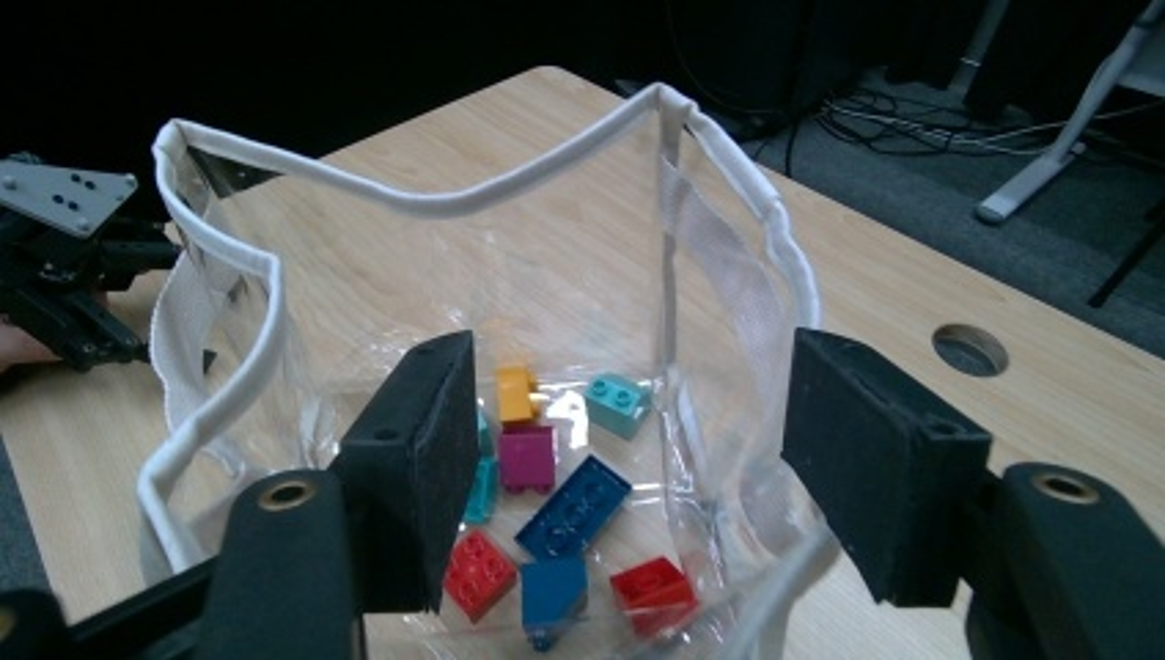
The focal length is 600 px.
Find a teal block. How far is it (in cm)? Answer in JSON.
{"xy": [616, 397], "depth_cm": 35.3}
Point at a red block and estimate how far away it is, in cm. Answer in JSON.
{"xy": [479, 573], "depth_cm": 29.9}
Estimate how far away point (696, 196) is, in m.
0.257
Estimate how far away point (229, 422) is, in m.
0.154
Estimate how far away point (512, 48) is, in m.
1.473
